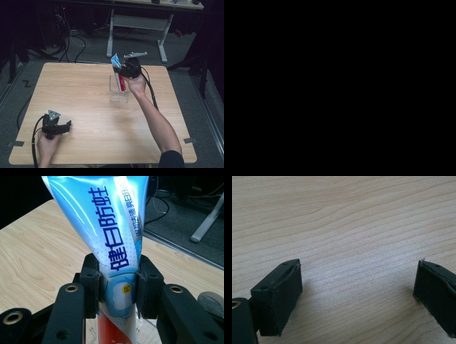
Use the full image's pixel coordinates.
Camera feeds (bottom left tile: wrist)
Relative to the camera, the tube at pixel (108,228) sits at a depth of 0.086 meters.
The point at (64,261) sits 0.349 meters from the camera.
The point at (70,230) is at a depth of 0.418 meters.
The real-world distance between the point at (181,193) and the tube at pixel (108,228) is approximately 1.632 meters.
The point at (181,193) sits 1.457 meters from the camera.
